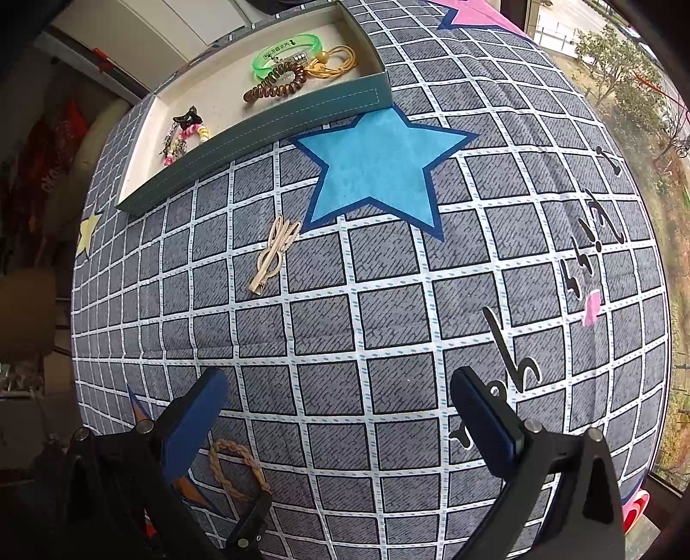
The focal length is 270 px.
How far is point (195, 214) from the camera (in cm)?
20.0
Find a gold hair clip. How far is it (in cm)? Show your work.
Pixel: (283, 232)
Edges: (253, 292), (289, 221)
Span in pixels = √((289 - 253)² + (292 - 221)²) = 80 px
Actual span ≈ 5.2 cm
Depth = focal length × actual span / span in pixels = 270 × 5.2 / 80 = 17.6 cm
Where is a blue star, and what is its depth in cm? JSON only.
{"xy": [379, 162], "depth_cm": 15.8}
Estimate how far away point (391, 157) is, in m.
0.157
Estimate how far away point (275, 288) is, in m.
0.168
